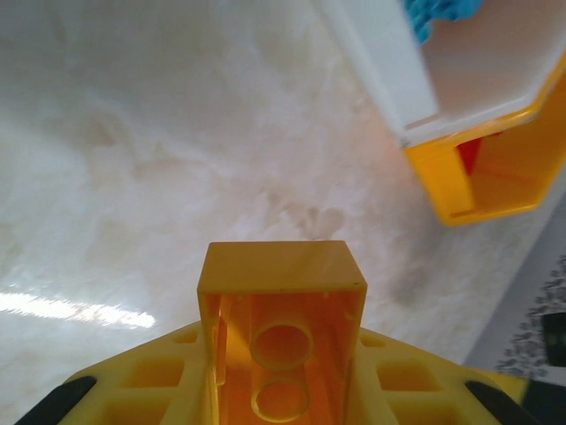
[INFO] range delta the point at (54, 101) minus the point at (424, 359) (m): 0.047
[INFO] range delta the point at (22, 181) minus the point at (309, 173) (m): -0.088
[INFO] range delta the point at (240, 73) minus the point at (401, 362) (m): 0.088
